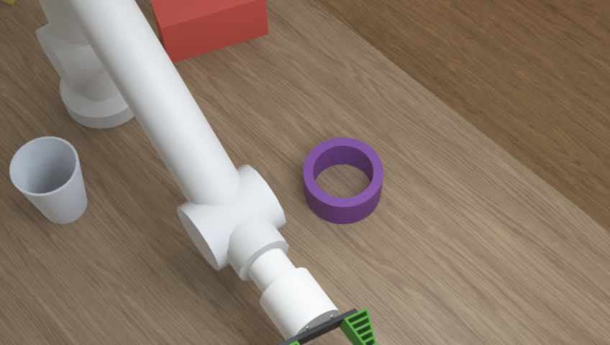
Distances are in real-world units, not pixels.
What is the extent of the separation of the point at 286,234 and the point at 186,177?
7.54 inches

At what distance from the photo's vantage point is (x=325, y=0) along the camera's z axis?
2540mm

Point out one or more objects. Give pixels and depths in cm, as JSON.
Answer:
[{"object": "cup", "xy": [49, 174], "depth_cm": 114.8}]

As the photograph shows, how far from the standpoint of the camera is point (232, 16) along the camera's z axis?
1235 mm

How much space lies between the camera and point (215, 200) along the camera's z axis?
100.4cm

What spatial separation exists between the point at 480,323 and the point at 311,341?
8.71 inches

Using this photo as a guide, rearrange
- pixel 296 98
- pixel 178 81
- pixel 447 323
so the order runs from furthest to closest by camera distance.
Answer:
pixel 296 98 > pixel 447 323 > pixel 178 81

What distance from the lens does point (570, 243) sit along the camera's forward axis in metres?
1.123

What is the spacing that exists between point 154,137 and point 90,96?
0.247m

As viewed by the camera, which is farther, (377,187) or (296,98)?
(296,98)

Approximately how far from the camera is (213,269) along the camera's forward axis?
111.5 centimetres

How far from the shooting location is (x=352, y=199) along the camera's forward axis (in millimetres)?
1105

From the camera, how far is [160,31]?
1.238 metres

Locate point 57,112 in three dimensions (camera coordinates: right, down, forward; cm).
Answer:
(-34.1, -8.3, 123.5)

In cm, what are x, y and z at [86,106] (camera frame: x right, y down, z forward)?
(-29.1, -8.9, 119.7)

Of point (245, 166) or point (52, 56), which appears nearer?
point (245, 166)

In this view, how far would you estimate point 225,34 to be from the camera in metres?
1.262

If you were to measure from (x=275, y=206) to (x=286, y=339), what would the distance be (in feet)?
0.501
